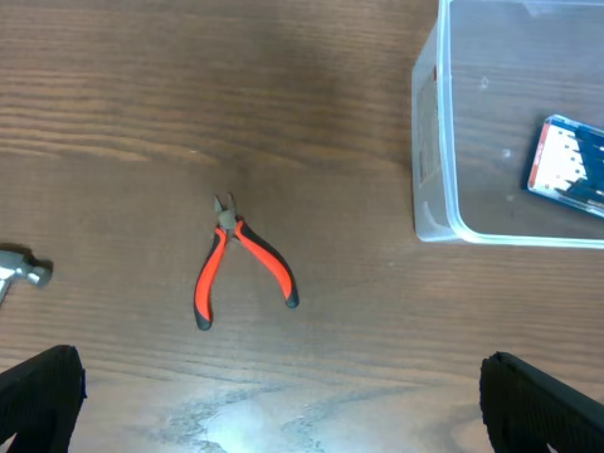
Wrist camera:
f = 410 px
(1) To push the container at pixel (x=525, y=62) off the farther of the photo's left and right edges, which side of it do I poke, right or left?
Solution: right
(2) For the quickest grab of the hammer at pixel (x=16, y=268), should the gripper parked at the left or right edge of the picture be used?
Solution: left
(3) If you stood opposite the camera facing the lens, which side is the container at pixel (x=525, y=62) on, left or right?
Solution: left
